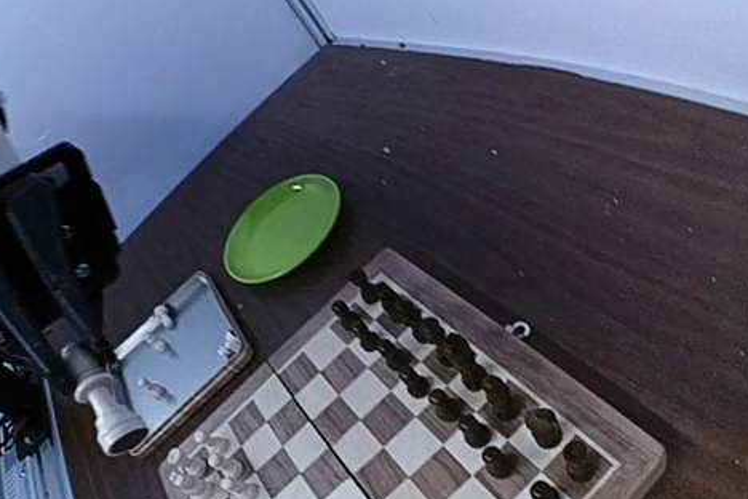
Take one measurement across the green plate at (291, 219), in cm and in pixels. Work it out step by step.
True span ~ 14.9 cm
Edge pixels: (234, 277), (331, 179)
Span in pixels = sqrt((331 - 234)**2 + (277 - 179)**2) = 138 px
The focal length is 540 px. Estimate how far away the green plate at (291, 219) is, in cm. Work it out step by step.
Depth = focal length * true span / span in pixels = 540 * 14.9 / 138 = 58.3 cm
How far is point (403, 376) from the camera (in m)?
0.346
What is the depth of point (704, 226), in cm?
32.9
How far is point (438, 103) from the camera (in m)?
0.600
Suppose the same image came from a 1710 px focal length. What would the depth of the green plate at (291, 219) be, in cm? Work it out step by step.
Depth = focal length * true span / span in pixels = 1710 * 14.9 / 138 = 184.6 cm
